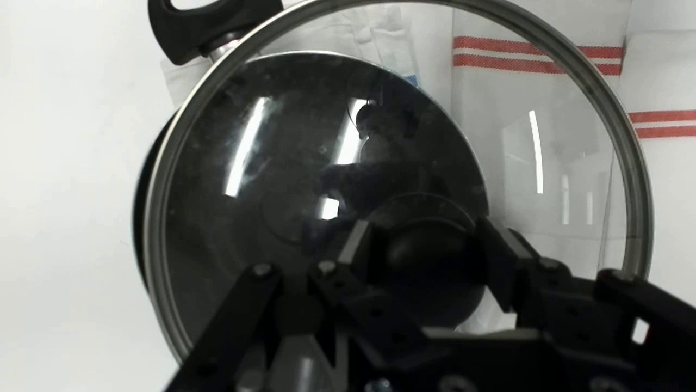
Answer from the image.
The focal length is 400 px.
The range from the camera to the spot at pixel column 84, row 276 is 39.6cm.
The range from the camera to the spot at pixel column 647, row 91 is 36.5cm.
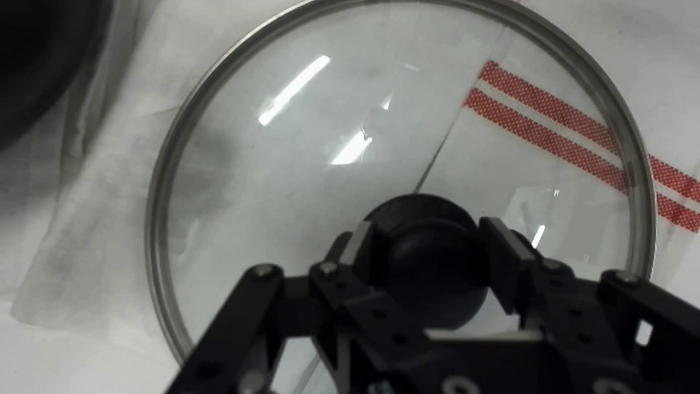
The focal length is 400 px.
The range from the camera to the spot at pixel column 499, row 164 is 20.8cm.
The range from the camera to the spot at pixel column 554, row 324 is 8.9cm.
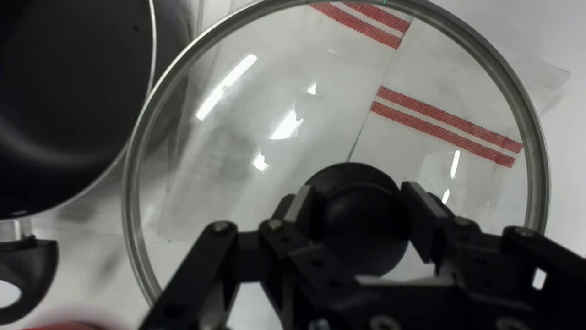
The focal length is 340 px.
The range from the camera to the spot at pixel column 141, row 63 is 31.1cm.
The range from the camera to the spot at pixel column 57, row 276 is 35.3cm.
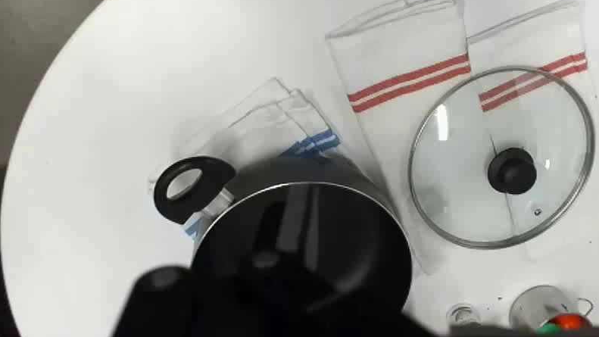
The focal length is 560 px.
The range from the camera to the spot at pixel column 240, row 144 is 66.3cm.
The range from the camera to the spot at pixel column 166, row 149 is 66.2cm.
